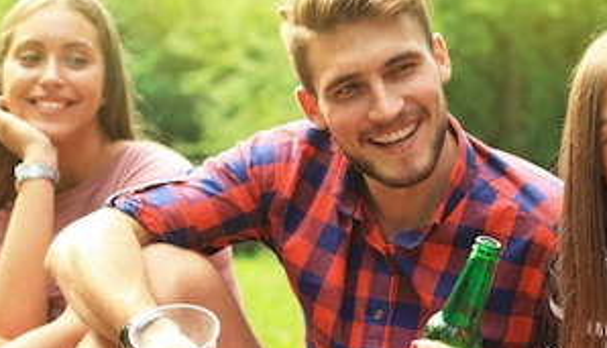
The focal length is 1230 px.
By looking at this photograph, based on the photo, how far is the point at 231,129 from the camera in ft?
91.5

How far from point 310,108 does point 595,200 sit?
0.85 meters

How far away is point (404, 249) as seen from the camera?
10.1 feet

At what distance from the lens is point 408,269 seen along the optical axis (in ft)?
10.1

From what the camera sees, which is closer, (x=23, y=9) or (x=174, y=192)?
(x=174, y=192)

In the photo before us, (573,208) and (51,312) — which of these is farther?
(51,312)

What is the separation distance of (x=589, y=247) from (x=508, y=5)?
23.0m

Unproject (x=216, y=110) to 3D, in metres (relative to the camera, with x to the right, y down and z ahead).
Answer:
(-2.00, -1.47, 28.65)

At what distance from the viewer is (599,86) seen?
2809 millimetres

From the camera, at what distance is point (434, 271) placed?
3.05 meters

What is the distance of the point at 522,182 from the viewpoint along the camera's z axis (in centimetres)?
308

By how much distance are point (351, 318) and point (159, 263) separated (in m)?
0.51

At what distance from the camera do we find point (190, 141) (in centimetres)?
3120

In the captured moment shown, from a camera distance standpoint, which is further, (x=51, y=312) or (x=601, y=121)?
(x=51, y=312)

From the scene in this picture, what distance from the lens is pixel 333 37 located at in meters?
3.07

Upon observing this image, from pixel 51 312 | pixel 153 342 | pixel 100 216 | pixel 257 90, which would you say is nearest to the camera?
pixel 153 342

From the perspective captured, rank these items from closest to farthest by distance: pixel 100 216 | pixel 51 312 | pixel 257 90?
pixel 100 216
pixel 51 312
pixel 257 90

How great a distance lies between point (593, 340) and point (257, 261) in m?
15.0

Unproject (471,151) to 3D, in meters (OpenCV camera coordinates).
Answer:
(0.43, -0.06, 3.13)

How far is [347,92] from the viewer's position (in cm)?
307

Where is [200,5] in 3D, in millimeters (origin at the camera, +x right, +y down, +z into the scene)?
(-2745, -4529, 33091)

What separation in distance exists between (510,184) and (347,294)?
1.66ft

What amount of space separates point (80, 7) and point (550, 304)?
198 cm
